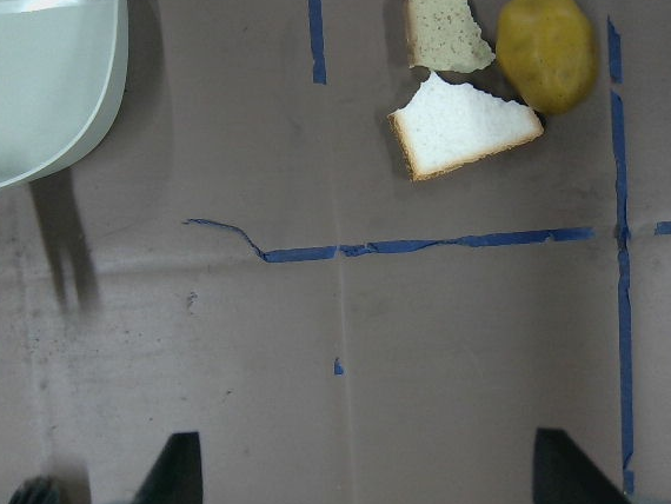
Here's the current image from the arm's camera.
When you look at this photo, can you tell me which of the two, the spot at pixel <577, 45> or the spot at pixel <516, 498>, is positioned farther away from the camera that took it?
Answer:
The spot at pixel <516, 498>
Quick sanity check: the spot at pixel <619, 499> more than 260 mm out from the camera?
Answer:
No
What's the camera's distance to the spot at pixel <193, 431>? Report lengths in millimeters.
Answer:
452 mm
